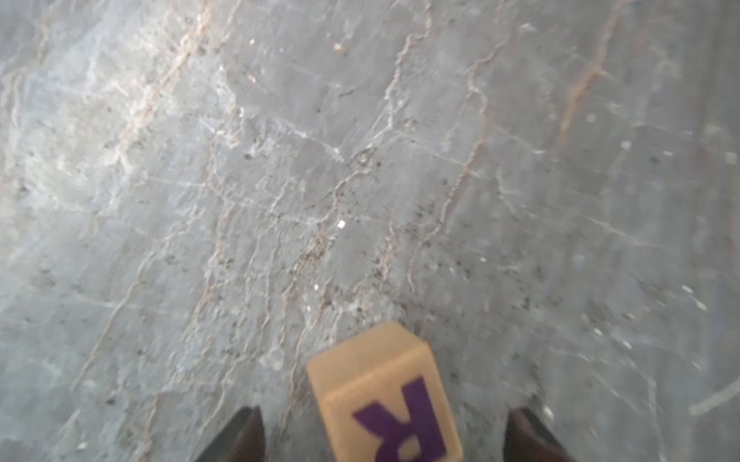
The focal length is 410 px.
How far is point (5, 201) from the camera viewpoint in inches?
4.28

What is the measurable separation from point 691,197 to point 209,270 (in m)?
0.19

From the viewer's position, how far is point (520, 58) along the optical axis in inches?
5.78

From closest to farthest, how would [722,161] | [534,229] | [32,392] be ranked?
[32,392] < [534,229] < [722,161]

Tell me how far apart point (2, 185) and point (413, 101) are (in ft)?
0.38

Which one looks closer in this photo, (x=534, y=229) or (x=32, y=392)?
(x=32, y=392)

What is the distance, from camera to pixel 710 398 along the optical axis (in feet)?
0.55

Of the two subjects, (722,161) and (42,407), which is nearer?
(42,407)

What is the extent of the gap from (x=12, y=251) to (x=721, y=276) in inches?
9.76

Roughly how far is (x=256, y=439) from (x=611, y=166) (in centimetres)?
15.0

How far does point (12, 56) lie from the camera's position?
0.11m

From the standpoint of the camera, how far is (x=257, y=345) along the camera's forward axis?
0.408 feet

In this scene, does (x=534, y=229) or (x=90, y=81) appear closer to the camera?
(x=90, y=81)

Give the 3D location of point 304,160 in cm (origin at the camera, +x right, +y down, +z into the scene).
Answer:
(-2.0, -2.1, 12.7)

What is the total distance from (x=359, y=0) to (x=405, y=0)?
1.6cm

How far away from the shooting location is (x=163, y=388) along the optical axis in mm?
119

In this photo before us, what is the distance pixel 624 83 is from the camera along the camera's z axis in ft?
0.52

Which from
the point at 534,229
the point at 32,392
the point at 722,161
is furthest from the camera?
the point at 722,161

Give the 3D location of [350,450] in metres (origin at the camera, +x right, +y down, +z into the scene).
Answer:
(-0.004, 0.045, 0.098)

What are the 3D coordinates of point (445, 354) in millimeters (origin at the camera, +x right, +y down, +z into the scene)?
(25, 37, 139)

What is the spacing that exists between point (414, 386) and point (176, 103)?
0.10 meters

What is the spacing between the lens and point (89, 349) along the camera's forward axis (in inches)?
4.49

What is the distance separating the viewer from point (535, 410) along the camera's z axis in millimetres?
147
